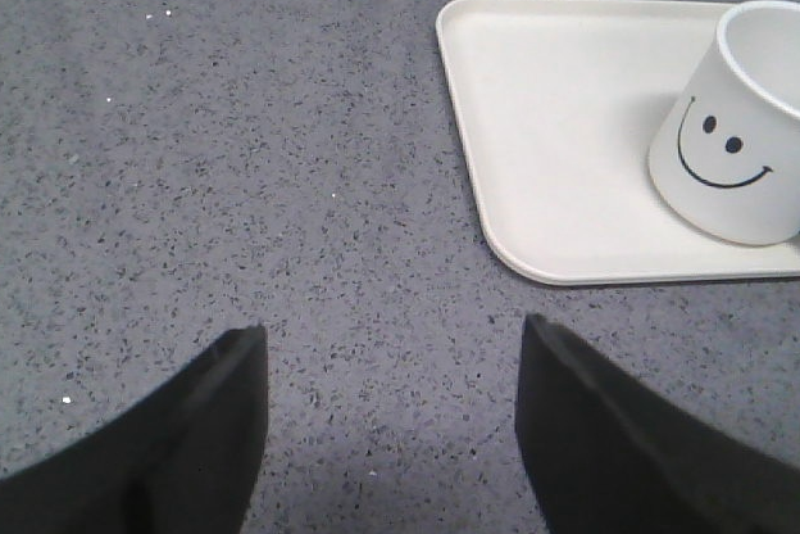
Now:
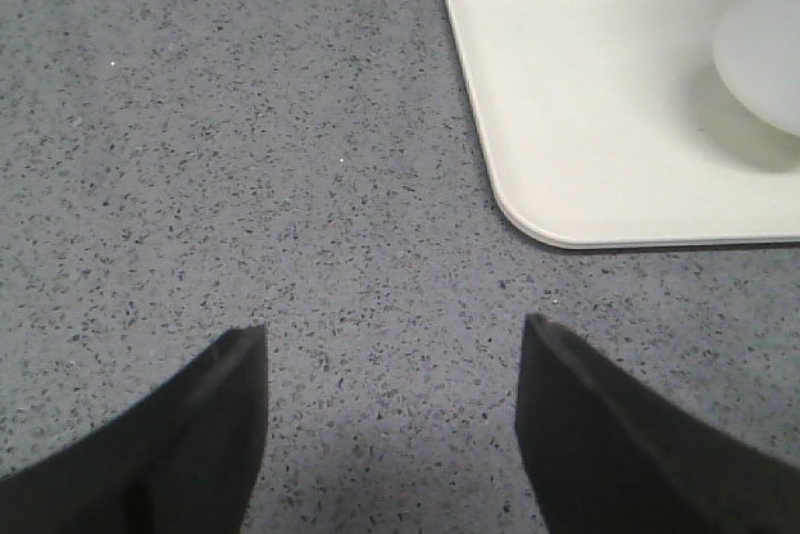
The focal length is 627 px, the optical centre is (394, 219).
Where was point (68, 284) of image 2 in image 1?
[63, 322]
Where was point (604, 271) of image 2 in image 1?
[591, 306]
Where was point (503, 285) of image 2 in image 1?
[492, 320]
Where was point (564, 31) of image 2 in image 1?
[552, 65]
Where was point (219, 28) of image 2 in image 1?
[214, 64]
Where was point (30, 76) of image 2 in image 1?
[27, 113]
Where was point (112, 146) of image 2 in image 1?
[107, 183]
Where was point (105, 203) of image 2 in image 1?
[101, 240]
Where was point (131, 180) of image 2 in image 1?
[126, 216]
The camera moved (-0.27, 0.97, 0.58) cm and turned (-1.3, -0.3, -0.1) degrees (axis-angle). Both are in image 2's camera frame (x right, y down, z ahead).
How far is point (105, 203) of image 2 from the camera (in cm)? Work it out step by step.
Same point in image 1: (101, 240)
Lens distortion: small
Corrected for the turn = (101, 240) rotated by (1.3, 0.3, 0.1) degrees = (105, 225)
Shift in y = 225 - 203 = 22 px
Pixels from centre = 225 - 219 = 6 px
Depth = (focal length * move down - pixels from centre * move ahead) / shift = (627 * 0.97 - 6 * 0.58) / 22 = (608.19 - 3.48) / 22 = 604.71 / 22 = 27.5 cm
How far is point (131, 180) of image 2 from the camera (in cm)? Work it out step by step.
Same point in image 1: (126, 216)
Lens distortion: small
Corrected for the turn = (126, 216) rotated by (1.3, 0.3, 0.1) degrees = (130, 201)
Shift in y = 201 - 180 = 21 px
Pixels from centre = 201 - 219 = -18 px
Depth = (focal length * move down - pixels from centre * move ahead) / shift = (627 * 0.97 - (-18) * 0.58) / 21 = (608.19 - (-10.44)) / 21 = 618.63 / 21 = 29.5 cm
